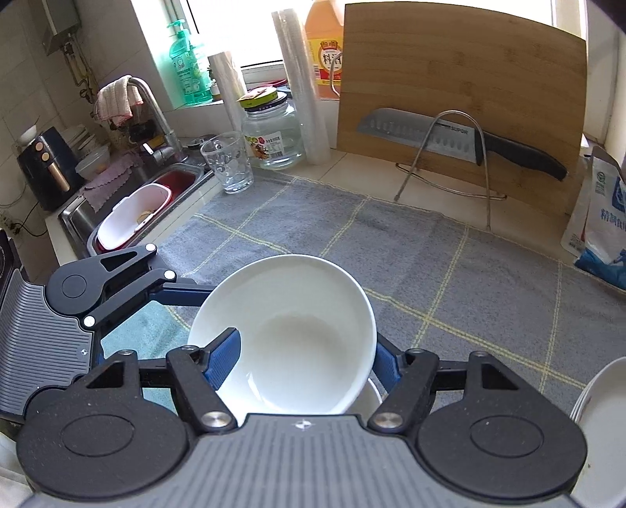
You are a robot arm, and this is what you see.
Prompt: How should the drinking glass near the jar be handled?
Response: Gently, since it can break.

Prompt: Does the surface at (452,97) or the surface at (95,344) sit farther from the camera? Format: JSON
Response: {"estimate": "surface at (452,97)"}

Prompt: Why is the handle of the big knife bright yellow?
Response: The knife's handle is not yellow; it is black.

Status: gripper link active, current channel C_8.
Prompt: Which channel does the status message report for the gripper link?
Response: The status message reports channel C_8.

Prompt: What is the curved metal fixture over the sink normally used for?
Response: It is a tap, used to supply water for washing and rinsing.

